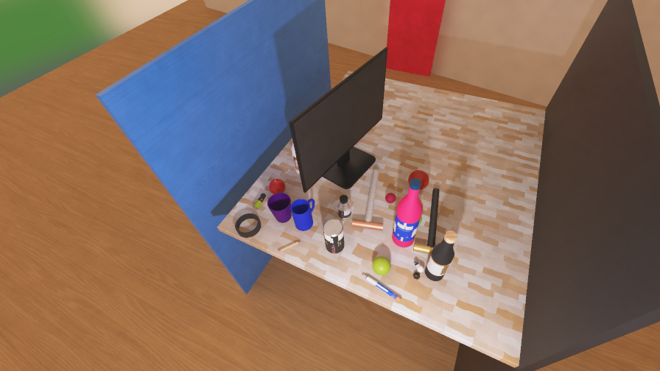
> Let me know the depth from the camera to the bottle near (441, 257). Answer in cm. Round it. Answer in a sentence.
The distance between the lens and the bottle near (441, 257) is 86 centimeters.
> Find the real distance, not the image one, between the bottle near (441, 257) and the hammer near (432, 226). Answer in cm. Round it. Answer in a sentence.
distance from the bottle near (441, 257) to the hammer near (432, 226) is roughly 22 centimeters
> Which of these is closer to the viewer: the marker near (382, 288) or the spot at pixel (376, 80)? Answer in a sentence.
In the comparison between the marker near (382, 288) and the spot at pixel (376, 80), the closer to the camera is the marker near (382, 288).
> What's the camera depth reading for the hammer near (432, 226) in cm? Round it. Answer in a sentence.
In camera coordinates, the hammer near (432, 226) has a depth of 107 centimeters.
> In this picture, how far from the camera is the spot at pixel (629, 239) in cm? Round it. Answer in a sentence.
In camera coordinates, the spot at pixel (629, 239) has a depth of 54 centimeters.
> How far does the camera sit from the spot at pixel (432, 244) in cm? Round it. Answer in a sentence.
In camera coordinates, the spot at pixel (432, 244) has a depth of 102 centimeters.
